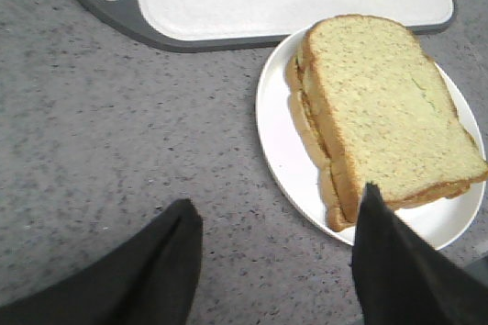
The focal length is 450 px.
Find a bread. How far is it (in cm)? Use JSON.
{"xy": [372, 107], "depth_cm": 29.3}
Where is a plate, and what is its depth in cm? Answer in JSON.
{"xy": [439, 220], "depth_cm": 31.7}
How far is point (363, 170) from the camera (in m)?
0.27
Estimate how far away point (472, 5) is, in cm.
46.8
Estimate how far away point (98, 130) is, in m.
0.27
